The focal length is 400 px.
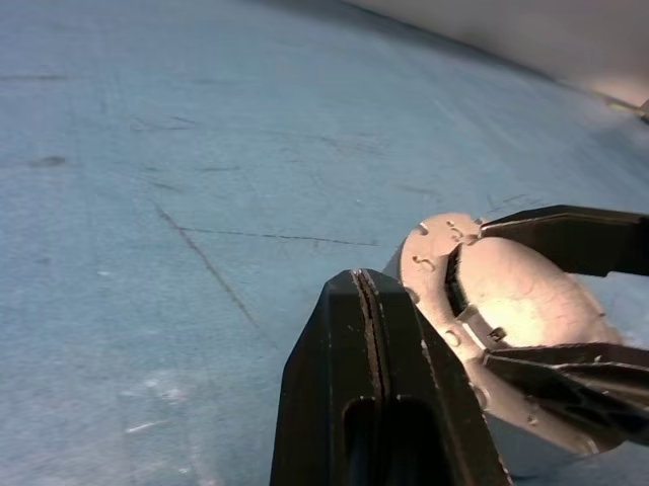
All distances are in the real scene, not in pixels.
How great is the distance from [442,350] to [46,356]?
0.110 metres

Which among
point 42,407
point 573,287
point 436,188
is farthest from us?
point 436,188

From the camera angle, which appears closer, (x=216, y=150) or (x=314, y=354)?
(x=314, y=354)

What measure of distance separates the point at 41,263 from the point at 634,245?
21.4 centimetres

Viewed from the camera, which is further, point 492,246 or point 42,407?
point 492,246

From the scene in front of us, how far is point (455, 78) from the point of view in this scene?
1.664 ft

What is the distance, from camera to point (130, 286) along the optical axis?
0.138m

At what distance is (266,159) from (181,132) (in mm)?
47

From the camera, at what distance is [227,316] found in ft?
0.473

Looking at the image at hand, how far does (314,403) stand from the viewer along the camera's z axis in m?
0.062

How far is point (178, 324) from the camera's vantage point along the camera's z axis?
13.5 centimetres

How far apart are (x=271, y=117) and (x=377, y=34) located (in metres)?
0.345

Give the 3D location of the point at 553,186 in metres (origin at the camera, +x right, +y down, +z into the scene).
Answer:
(0.209, -0.054, 0.359)

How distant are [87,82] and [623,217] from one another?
262 mm

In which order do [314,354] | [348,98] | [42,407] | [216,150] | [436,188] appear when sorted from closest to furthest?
[314,354] < [42,407] < [216,150] < [436,188] < [348,98]

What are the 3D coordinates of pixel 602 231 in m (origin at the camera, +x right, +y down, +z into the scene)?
(0.107, -0.006, 0.151)

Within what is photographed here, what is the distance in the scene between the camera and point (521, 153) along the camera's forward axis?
0.393 metres

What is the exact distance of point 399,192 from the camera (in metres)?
0.250

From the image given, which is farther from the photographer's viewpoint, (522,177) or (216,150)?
(522,177)

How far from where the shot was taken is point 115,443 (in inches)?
4.12

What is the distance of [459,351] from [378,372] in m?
0.065

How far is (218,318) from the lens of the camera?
0.142 m

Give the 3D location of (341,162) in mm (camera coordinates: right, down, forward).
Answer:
(11, -53, 250)
